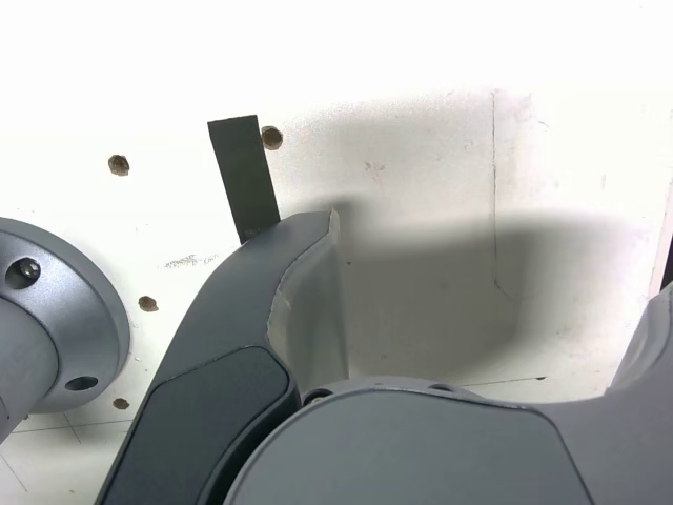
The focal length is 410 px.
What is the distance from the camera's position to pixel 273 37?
0.148 metres

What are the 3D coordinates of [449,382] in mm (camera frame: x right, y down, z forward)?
(62, 69, 218)

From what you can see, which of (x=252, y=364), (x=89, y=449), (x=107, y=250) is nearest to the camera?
(x=252, y=364)

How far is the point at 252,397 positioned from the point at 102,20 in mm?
150

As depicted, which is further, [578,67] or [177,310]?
[177,310]

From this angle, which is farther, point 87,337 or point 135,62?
point 87,337

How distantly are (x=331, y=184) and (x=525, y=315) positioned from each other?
4.51 inches

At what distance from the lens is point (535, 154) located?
0.545ft

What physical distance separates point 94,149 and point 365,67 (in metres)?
0.113

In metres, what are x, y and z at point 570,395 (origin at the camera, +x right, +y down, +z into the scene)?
(0.129, 0.077, 0.222)

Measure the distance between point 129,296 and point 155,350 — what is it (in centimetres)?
3.3

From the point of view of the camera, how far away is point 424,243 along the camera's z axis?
183 mm

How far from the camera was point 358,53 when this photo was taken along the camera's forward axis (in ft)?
0.493

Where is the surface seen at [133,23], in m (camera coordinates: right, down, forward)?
(-0.072, -0.083, 0.146)

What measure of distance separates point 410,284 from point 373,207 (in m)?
0.042

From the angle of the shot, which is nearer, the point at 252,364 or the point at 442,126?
the point at 252,364

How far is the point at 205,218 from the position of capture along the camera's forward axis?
17.8 centimetres

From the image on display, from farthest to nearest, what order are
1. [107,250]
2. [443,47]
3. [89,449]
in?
[89,449] > [107,250] > [443,47]

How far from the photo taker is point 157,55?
0.151 m

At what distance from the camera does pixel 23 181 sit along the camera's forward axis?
0.171 metres

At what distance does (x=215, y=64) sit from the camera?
15.2 cm

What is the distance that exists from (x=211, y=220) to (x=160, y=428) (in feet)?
0.407

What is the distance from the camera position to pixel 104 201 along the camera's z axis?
175 millimetres
